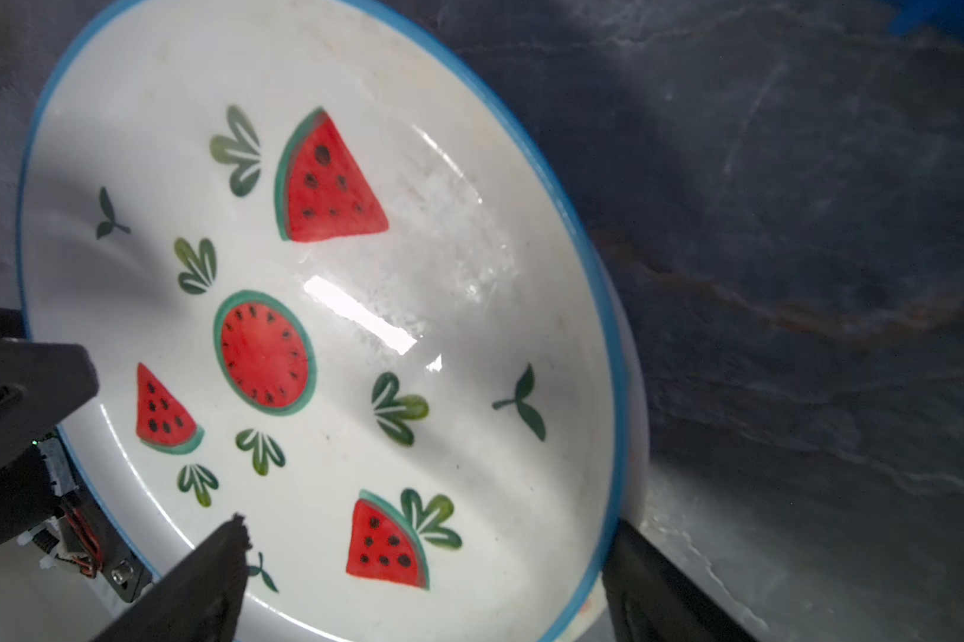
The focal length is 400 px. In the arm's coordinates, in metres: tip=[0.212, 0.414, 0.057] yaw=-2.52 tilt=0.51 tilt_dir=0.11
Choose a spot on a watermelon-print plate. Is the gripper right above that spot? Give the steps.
Watermelon-print plate: pixel (304, 247)
Where the gripper would land: (453, 487)
Offset right in the image ≈ -0.047 m
Offset up in the image ≈ 0.063 m
Image right, in the arm's axes = (cos(yaw), sin(yaw)) = (cos(-2.52), sin(-2.52)) = (-0.813, -0.582)
Image up, in the arm's axes = (-sin(yaw), cos(yaw)) = (0.582, -0.813)
Move = offset right · image right + offset up · image up = -0.047 · (-0.813, -0.582) + 0.063 · (0.582, -0.813) = (0.075, -0.024) m
Goal = tip + move = (0.212, 0.414) + (0.075, -0.024) = (0.287, 0.390) m
Distance to move = √(0.075² + (-0.024)²) = 0.079 m
Lined up (within 0.02 m)? 0.079 ≥ 0.02, so no
